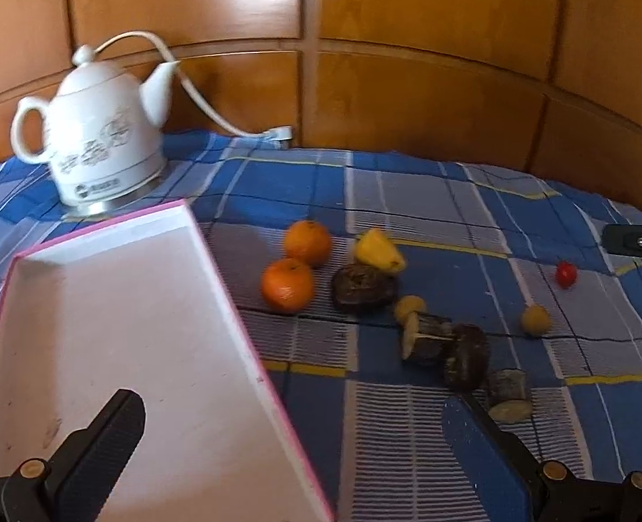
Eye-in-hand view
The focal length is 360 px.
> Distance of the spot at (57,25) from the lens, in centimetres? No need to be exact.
Looks like 36 cm.
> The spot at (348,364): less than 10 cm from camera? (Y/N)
N.
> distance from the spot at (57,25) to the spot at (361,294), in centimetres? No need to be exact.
About 62 cm.
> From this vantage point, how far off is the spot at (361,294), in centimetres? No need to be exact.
Around 25 cm.
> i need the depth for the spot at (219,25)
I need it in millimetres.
That's 406 mm.
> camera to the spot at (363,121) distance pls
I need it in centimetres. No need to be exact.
Estimated at 50 cm.
